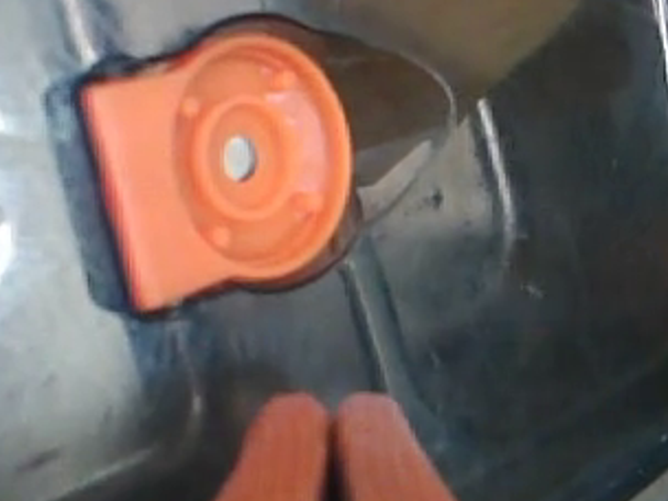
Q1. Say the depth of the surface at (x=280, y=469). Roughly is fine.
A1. approximately 10 centimetres

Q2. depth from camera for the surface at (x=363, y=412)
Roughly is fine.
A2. approximately 11 centimetres

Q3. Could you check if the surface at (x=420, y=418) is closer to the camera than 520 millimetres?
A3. yes

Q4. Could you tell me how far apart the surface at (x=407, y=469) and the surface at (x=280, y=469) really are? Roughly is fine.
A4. approximately 1 centimetre

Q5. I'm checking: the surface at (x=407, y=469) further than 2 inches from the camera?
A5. yes

